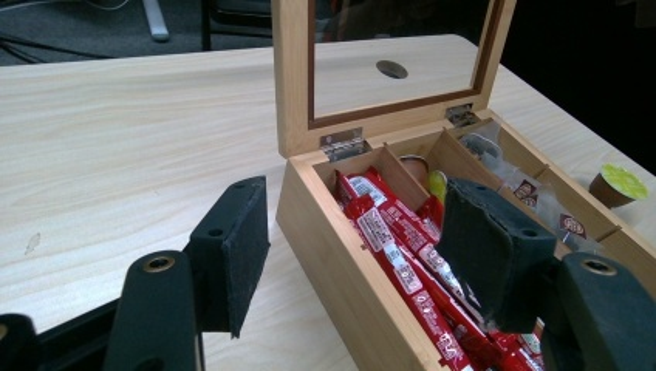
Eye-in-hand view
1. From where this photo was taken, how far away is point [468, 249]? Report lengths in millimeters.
87 millimeters.
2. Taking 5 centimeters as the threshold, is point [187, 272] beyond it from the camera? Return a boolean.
True
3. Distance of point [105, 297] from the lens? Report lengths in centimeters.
21.4 centimeters.
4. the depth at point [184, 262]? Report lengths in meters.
0.067 meters.
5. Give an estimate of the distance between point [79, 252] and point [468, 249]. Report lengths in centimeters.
25.2 centimeters.
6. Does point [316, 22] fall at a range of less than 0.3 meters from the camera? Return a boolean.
True
